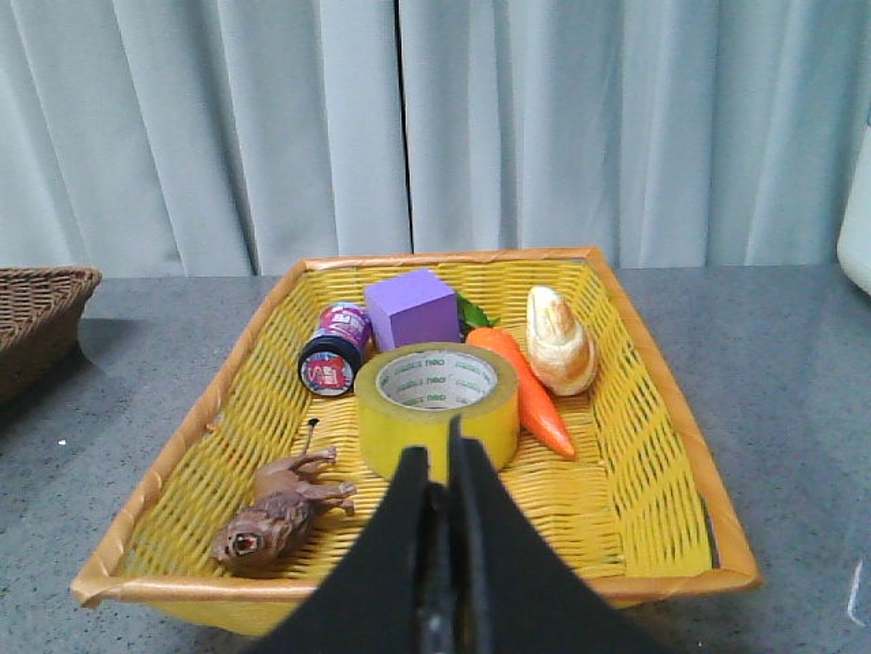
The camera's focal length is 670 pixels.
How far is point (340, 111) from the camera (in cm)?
70.7
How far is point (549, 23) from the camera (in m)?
0.649
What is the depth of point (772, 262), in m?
0.761
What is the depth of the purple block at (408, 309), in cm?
54.7
